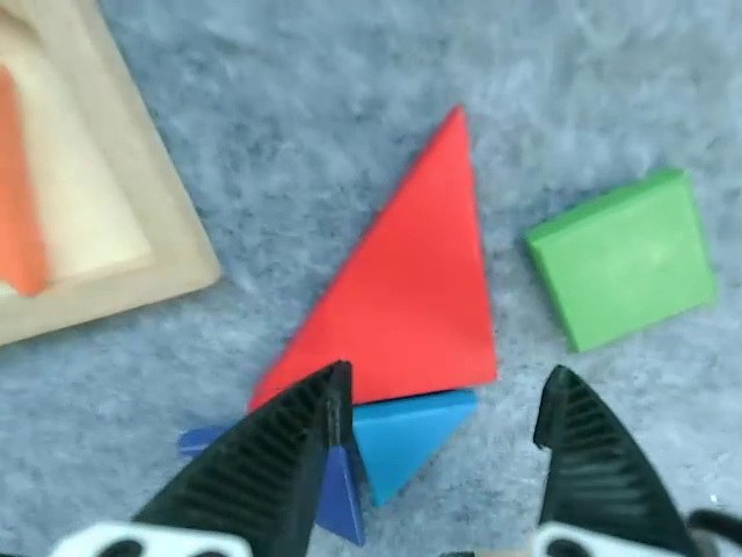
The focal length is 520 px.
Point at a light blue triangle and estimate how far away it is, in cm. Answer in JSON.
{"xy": [400, 435], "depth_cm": 13.9}
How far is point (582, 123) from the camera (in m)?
0.111
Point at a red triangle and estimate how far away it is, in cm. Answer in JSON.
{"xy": [406, 291], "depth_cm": 12.3}
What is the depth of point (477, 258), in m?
0.119
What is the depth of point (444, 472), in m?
0.155
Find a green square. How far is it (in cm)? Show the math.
Pixel: (620, 259)
Endpoints: (600, 195), (652, 323)
Span in pixels = sqrt((652 - 600)^2 + (323 - 195)^2) = 138 px
True span: about 3.3 cm
Depth = focal length * true span / span in pixels = 520 * 3.3 / 138 = 12.4 cm
